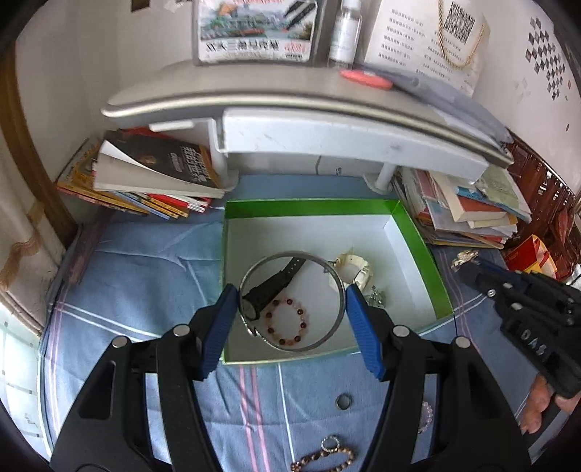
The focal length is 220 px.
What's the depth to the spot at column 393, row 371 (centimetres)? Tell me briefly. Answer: It's roughly 6.0 cm from the lens.
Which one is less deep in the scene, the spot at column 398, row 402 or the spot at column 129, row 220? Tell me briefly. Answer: Going with the spot at column 398, row 402.
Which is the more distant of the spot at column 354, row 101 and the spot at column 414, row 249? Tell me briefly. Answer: I think the spot at column 414, row 249.
